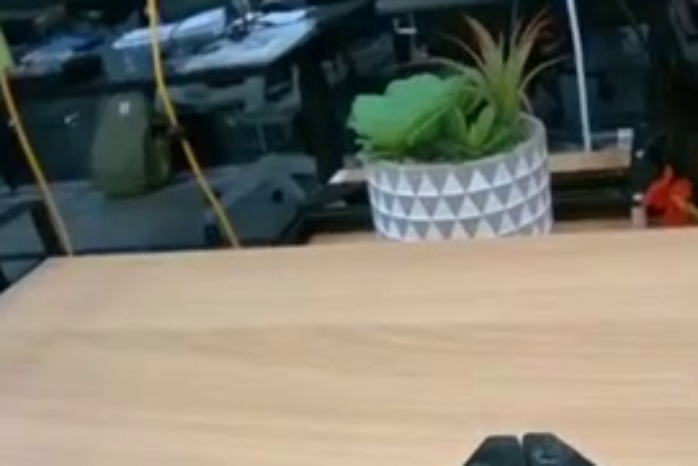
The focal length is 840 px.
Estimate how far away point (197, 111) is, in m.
2.919
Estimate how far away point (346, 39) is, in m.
2.257
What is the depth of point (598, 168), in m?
0.806
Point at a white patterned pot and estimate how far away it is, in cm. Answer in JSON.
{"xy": [480, 199], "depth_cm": 55.8}
